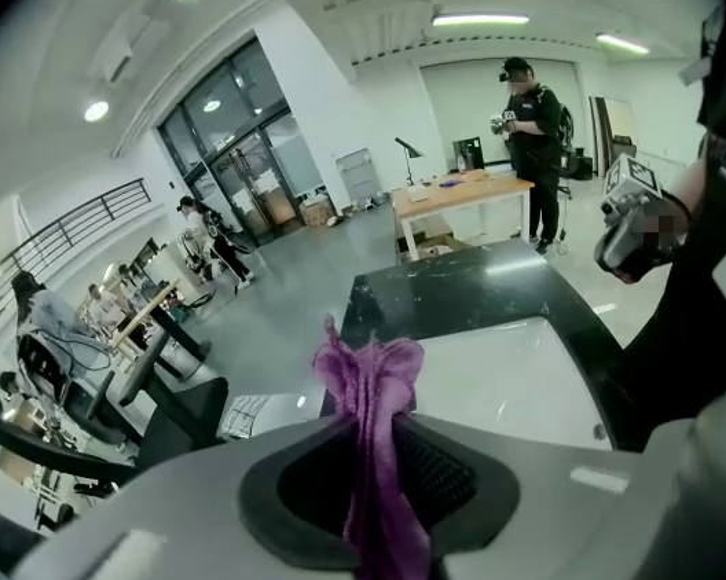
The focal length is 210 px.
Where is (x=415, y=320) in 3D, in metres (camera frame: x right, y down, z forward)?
(0.107, 0.062, 0.408)

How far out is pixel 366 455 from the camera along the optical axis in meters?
0.087

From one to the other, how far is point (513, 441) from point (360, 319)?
1.393ft

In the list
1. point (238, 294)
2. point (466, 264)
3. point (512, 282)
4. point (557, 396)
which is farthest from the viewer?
point (238, 294)

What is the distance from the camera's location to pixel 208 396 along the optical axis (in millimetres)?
577

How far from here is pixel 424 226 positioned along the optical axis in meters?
2.470

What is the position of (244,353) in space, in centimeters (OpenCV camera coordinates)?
(-104.6, 54.1, 162.5)

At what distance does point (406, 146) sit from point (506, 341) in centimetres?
206.0

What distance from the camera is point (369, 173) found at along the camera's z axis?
3778 mm

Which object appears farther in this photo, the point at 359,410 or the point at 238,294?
the point at 238,294

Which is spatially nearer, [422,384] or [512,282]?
[422,384]

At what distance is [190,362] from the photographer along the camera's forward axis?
1836 mm

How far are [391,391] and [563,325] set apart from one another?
1.171ft

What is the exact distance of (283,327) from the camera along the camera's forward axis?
5.724 ft

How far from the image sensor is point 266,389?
47.52 inches

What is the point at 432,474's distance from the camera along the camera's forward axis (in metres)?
0.061

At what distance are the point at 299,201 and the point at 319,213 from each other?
26.15 inches

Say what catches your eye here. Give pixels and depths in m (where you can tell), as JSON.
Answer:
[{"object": "purple cloth", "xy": [369, 386], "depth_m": 0.100}, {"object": "person", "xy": [532, 125]}]
